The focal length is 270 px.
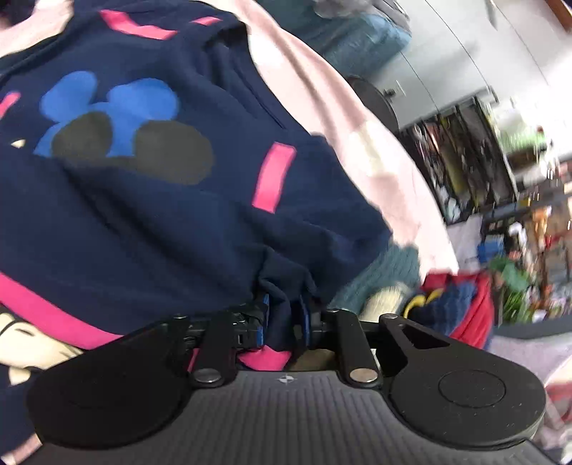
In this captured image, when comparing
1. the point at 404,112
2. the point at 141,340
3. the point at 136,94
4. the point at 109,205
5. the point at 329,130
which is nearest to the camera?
the point at 141,340

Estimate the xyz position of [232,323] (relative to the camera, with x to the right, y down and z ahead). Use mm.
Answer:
(-20, 29, 86)

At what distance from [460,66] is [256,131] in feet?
3.78

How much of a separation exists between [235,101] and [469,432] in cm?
23.1

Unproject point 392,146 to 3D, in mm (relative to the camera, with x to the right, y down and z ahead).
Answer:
(111, -98, 266)

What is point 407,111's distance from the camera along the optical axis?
106.9cm

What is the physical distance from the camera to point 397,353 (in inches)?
2.63

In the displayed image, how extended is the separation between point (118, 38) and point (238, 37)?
12.2 centimetres

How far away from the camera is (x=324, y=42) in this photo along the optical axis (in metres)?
0.63

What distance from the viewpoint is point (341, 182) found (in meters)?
0.21

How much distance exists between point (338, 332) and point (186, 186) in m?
0.11

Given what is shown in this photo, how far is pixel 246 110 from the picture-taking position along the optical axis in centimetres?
19.7

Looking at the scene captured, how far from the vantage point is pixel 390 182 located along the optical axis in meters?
0.24

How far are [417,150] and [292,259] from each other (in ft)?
2.31

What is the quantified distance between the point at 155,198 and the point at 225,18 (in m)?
0.21

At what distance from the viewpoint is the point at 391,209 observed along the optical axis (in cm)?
23.2

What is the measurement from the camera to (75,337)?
0.296 feet

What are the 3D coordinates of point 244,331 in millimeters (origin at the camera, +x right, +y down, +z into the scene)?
(-16, 32, 86)

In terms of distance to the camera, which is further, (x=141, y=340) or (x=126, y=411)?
(x=141, y=340)

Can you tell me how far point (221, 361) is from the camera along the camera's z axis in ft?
0.20

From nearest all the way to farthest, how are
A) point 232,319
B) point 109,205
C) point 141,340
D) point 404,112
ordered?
point 141,340 < point 232,319 < point 109,205 < point 404,112

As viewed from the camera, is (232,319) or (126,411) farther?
(232,319)

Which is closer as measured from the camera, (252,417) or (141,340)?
(252,417)
